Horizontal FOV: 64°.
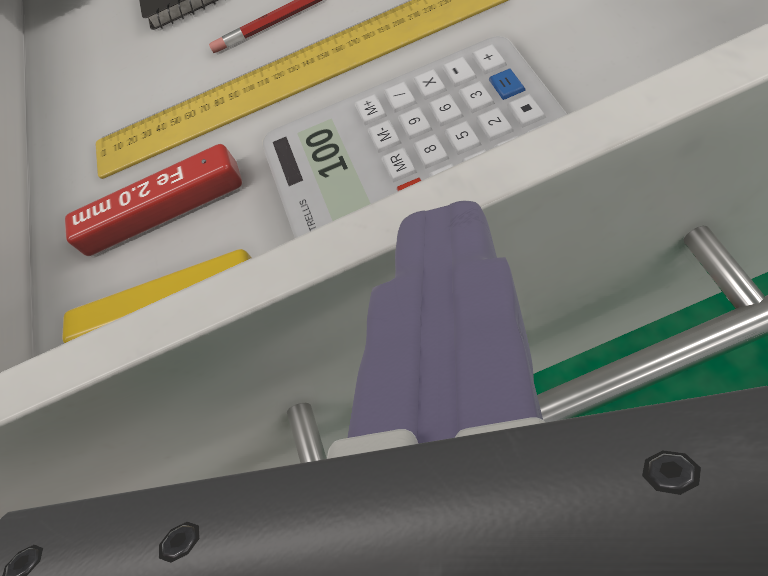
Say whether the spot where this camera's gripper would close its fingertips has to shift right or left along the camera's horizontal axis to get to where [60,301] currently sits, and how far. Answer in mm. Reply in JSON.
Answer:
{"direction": "left", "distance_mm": 195}

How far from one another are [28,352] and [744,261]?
349mm

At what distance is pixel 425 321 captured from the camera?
0.109 metres

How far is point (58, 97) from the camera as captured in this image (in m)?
0.434

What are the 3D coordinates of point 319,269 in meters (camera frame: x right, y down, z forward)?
(-0.018, -0.005, 0.173)

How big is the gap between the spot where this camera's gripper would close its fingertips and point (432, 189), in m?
0.030

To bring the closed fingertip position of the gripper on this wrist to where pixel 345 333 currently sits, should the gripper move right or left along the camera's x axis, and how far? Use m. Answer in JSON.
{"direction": "left", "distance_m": 0.028}

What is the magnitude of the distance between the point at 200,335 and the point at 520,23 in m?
0.274

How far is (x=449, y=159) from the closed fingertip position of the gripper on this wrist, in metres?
0.157

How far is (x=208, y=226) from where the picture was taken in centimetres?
34.0

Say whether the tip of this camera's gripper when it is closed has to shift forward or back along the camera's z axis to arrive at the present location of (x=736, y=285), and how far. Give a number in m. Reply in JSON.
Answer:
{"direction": "forward", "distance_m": 0.057}

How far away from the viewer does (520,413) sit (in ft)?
0.275

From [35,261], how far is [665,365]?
339 millimetres

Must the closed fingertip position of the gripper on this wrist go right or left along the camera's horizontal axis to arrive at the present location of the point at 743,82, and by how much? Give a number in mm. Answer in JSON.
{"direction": "right", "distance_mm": 81}

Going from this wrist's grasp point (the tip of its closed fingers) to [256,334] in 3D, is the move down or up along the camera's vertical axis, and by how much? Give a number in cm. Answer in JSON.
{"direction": "down", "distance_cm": 2.5}

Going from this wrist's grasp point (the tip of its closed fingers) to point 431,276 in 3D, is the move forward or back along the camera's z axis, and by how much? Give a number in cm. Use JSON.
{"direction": "back", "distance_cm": 3.0}

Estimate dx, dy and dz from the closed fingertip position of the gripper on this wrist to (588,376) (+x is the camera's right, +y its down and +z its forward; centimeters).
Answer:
(5.3, 4.1, 5.5)

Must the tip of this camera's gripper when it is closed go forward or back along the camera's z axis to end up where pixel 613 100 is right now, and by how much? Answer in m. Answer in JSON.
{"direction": "forward", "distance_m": 0.023}

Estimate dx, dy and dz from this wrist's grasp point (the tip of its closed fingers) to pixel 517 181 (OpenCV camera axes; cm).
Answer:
(2.1, -1.8, 1.9)

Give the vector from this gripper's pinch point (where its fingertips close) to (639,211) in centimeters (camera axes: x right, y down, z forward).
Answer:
(6.7, -1.3, 4.8)
